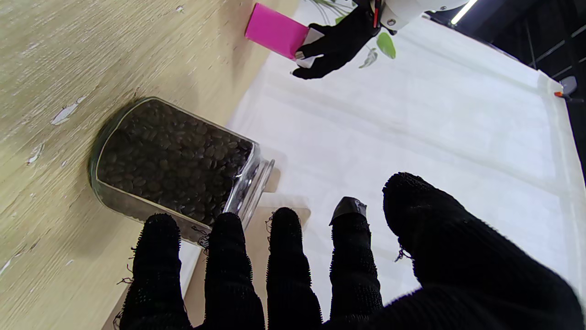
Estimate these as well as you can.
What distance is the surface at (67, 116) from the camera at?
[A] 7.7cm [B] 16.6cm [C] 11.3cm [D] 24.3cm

[B]

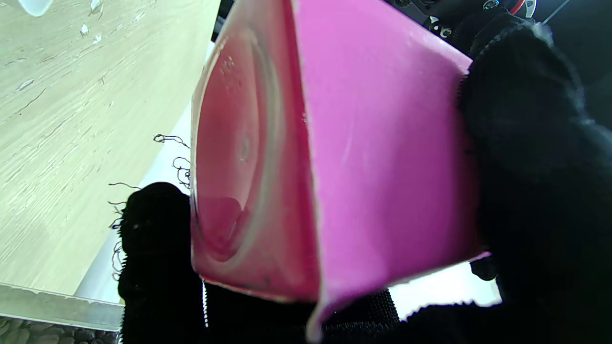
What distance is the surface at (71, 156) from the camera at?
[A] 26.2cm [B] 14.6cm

[A]

